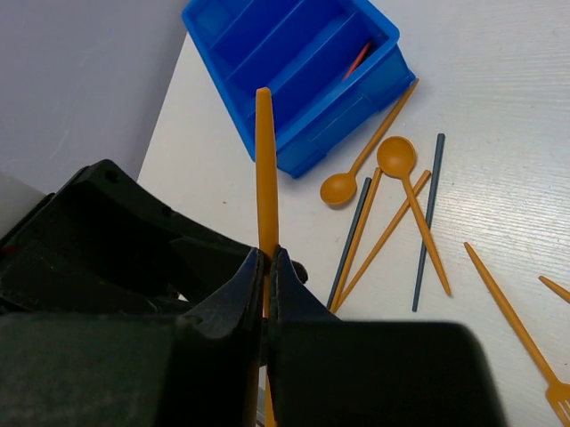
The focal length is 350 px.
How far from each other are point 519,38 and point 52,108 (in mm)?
666

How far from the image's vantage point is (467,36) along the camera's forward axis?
14.87 inches

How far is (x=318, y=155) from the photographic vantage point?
43.7cm

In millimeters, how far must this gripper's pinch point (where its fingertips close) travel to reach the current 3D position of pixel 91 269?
85

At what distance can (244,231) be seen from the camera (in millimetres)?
498

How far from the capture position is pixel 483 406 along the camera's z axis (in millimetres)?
29

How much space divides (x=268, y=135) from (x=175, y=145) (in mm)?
549

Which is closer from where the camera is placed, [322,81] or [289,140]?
[289,140]

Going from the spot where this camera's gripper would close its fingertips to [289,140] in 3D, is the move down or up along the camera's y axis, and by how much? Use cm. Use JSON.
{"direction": "up", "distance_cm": 10.3}

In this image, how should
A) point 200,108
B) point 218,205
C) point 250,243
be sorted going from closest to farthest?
point 250,243 → point 218,205 → point 200,108

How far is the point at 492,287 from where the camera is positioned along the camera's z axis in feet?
1.024

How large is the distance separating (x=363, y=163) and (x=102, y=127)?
1.650ft

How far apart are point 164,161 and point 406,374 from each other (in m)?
0.668

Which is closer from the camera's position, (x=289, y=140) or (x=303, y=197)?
(x=289, y=140)

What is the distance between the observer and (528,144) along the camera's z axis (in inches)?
12.74

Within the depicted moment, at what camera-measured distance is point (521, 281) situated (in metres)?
0.305

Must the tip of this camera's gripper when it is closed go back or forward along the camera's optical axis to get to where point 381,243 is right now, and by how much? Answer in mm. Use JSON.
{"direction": "forward", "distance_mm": 231}

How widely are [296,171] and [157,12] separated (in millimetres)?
492

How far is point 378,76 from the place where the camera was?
363 millimetres

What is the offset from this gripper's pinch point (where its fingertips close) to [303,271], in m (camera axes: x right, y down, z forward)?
(0.016, 0.013, 0.047)

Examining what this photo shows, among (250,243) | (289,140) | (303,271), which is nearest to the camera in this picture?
(303,271)

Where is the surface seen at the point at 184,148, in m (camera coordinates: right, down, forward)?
(-0.178, -0.125, 0.617)

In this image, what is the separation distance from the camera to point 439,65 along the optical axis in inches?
15.27

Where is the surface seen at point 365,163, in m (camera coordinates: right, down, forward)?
(0.095, -0.066, 0.413)

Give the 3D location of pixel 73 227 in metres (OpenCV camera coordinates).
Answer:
(-0.097, 0.004, 0.159)

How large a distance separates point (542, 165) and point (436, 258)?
126mm

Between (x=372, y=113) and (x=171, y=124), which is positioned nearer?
(x=372, y=113)
